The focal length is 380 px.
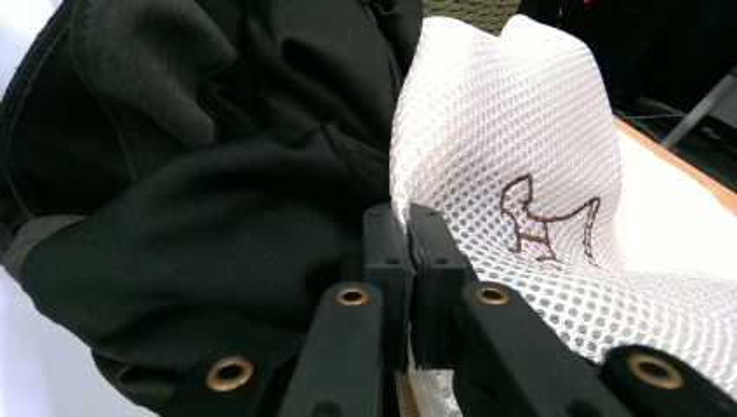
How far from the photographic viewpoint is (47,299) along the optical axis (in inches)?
4.46

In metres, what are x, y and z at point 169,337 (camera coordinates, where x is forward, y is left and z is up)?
(0.113, 0.060, -0.039)

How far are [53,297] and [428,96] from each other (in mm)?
144

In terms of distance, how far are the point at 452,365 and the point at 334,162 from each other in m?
0.081

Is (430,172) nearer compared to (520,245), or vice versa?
(430,172)

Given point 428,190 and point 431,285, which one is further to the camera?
point 428,190

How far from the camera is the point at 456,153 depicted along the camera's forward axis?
16.0cm

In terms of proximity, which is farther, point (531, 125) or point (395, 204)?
point (531, 125)

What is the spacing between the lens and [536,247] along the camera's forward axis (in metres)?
0.186

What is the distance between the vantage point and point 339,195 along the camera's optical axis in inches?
5.70

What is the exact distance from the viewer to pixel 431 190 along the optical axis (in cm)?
15.0

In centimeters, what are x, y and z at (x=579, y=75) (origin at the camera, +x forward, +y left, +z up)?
(21.5, -12.1, 7.6)

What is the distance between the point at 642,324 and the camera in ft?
0.428

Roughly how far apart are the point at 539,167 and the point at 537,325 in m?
0.146

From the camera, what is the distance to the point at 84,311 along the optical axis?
110mm

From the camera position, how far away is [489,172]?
17.2cm

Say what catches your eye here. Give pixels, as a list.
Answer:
- white mesh bag [522,157]

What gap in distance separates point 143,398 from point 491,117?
174 millimetres
